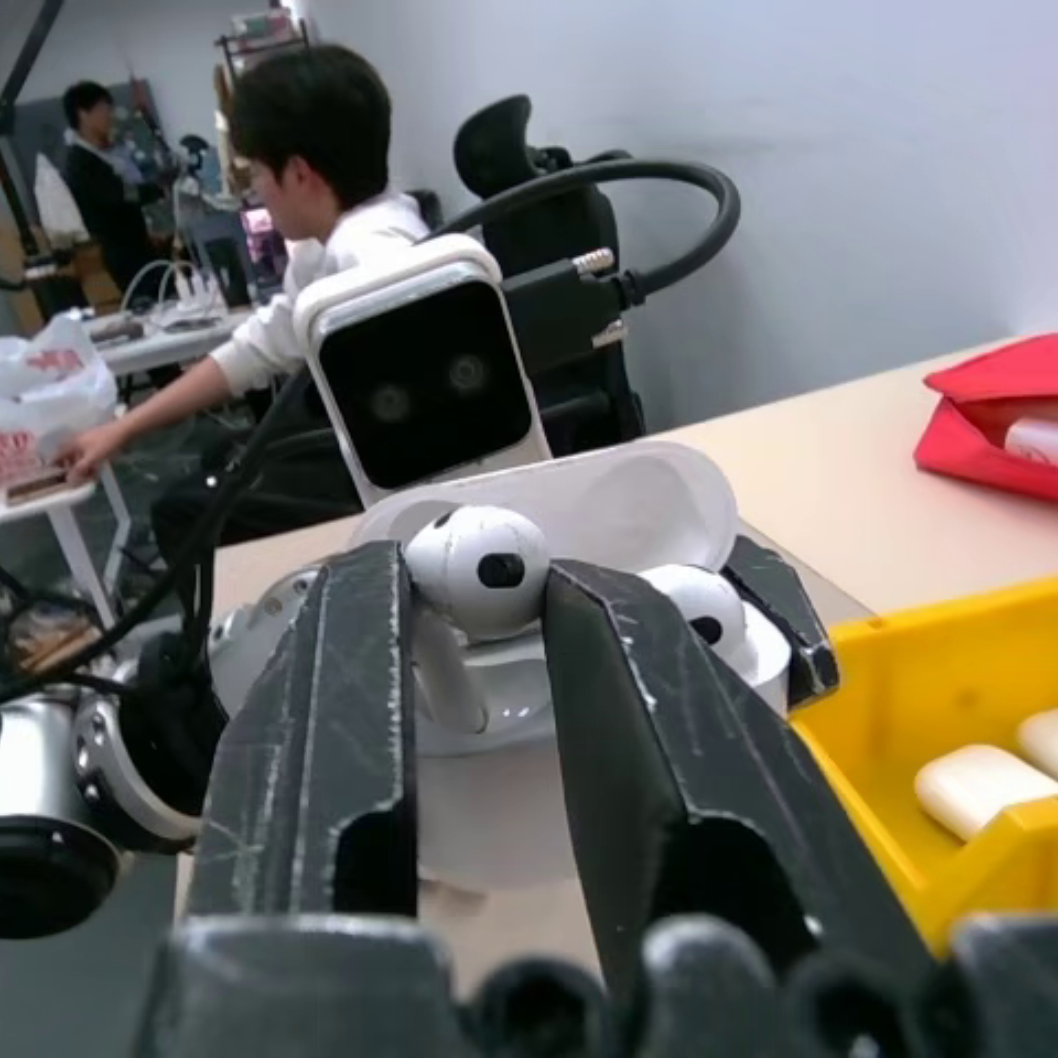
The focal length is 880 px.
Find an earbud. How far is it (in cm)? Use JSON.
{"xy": [479, 554], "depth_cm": 9.8}
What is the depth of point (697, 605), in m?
0.144
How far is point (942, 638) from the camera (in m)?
0.340
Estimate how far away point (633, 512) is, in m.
0.162
